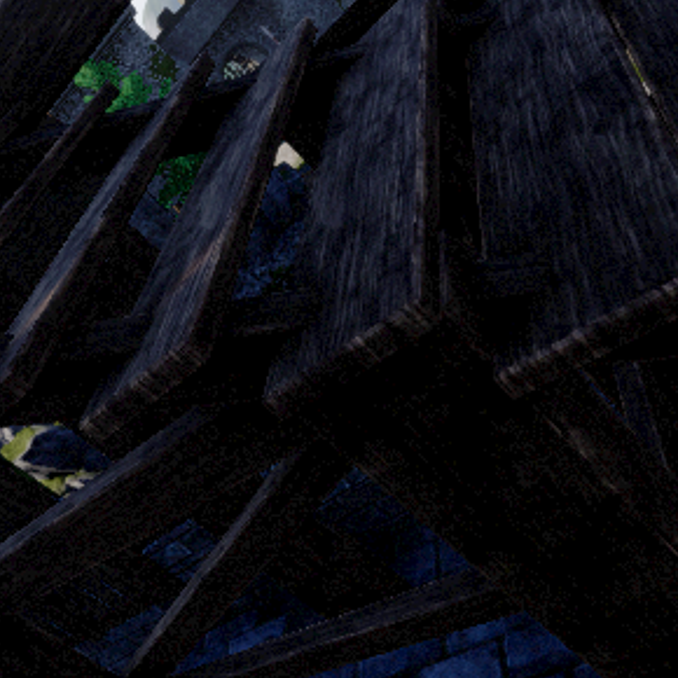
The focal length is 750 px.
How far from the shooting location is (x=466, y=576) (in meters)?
2.17

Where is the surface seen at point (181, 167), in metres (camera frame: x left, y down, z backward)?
(5.68, -5.81, -26.25)

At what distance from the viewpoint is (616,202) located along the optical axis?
138 cm

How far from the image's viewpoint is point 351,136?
2.03m

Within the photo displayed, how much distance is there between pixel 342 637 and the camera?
7.60ft

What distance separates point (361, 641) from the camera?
2.31 meters

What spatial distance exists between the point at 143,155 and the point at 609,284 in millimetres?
1351

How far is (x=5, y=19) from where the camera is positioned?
9.77 ft

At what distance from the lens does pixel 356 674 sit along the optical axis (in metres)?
4.38

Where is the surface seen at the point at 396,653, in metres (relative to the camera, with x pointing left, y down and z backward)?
(-0.31, 1.85, -4.31)

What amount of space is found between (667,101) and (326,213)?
75 centimetres

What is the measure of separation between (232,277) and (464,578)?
120 cm

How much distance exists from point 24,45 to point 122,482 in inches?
83.6

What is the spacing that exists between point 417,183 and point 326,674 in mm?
3898

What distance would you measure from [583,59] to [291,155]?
52704 millimetres

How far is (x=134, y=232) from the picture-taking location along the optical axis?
12.7 ft

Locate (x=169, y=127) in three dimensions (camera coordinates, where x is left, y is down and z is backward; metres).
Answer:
(0.53, -0.62, -2.29)

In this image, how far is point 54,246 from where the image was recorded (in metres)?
21.6
